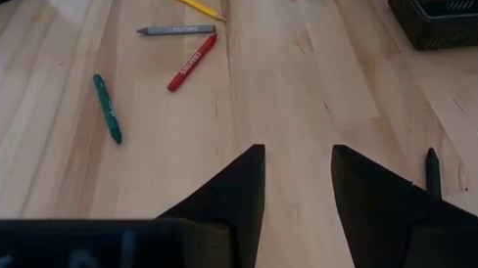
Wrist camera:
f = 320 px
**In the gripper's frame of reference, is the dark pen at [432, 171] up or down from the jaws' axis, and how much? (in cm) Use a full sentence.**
In the gripper frame, the vertical correction needed to align with the dark pen at [432, 171] is 7.8 centimeters down.

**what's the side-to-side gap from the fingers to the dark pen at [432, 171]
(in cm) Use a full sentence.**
Laterally, the dark pen at [432, 171] lies away from the gripper tips by 11.4 centimeters to the right.

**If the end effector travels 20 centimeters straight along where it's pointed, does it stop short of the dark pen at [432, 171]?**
no

